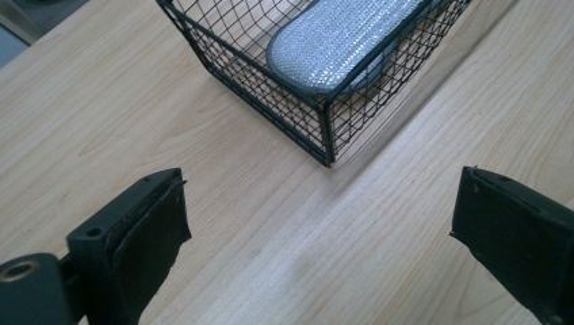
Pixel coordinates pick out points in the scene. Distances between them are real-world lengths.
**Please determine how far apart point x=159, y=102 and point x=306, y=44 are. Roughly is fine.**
14 centimetres

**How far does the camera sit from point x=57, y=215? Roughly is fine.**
25 centimetres

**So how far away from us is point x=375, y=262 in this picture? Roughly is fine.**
18 centimetres

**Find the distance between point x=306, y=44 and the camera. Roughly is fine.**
23 centimetres

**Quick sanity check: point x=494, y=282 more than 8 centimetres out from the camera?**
yes

